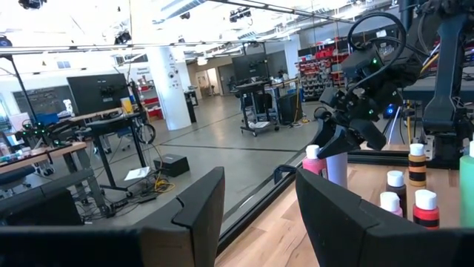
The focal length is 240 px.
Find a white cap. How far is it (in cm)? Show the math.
Pixel: (425, 196)
Opposite edges: (425, 189), (425, 209)
Span in the image = 209 - 189 = 20 px
Physical span ~ 3.1 cm
Depth = focal length * physical span / span in the image = 240 * 3.1 / 20 = 37.2 cm
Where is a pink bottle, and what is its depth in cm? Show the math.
Pixel: (313, 164)
Opposite edges: (303, 161), (325, 161)
Span in the image = 325 - 303 = 22 px
Physical span ~ 4.4 cm
Depth = focal length * physical span / span in the image = 240 * 4.4 / 22 = 48.0 cm
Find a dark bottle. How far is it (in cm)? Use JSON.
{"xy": [395, 185], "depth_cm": 42.6}
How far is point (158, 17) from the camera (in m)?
4.045
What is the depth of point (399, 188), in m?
0.428
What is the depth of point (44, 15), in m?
3.697
